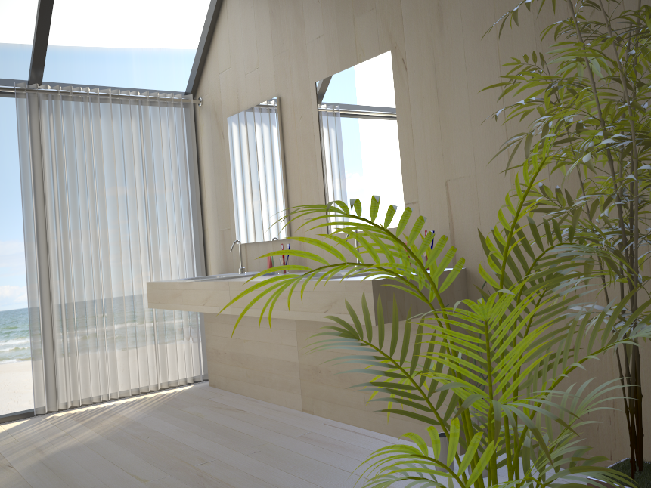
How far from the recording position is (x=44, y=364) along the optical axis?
429 centimetres

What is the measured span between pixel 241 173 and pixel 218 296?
107cm

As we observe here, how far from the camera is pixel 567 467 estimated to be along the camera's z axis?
2564mm

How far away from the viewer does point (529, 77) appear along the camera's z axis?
256 cm

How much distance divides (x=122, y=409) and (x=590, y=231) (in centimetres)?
342

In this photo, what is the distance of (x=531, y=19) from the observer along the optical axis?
253 cm

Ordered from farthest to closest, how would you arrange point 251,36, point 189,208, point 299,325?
1. point 189,208
2. point 251,36
3. point 299,325

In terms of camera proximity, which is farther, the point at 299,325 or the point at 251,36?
the point at 251,36

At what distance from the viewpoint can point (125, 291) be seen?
15.1 feet

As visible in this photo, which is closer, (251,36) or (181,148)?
(251,36)

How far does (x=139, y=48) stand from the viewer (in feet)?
47.7

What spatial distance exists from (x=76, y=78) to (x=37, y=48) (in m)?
10.7

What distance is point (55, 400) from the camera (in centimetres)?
428

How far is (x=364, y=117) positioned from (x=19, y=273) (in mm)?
12037

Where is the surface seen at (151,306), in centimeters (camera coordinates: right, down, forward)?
(-116, 41, 452)

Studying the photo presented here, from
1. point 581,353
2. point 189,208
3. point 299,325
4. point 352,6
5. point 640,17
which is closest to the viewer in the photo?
point 640,17

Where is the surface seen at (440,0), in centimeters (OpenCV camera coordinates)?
(51, -109, 292)

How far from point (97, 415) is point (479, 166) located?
9.31 ft

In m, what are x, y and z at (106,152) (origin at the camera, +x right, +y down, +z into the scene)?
(-1.48, -0.62, 4.56)

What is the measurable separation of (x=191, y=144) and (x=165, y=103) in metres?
0.35

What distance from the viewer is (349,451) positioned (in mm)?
3031

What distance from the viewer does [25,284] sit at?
44.7 feet
